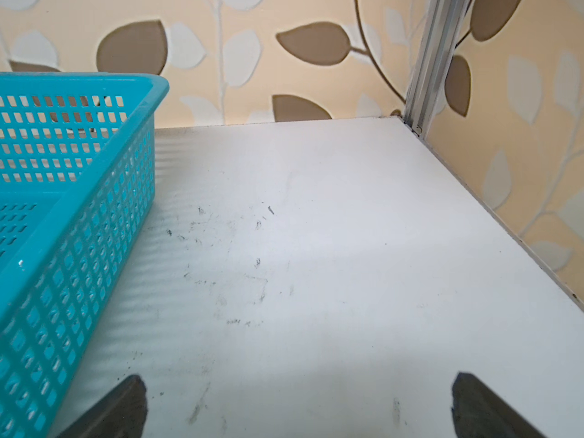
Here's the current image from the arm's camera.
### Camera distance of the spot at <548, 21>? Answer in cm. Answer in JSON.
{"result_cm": 30.7}

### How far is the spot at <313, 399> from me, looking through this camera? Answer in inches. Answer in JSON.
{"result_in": 7.2}

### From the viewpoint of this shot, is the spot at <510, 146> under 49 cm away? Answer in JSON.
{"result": true}

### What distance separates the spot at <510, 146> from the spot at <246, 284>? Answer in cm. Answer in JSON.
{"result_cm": 35.0}

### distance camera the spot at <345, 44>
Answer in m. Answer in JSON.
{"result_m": 0.450}

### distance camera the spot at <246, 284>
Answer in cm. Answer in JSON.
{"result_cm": 24.4}

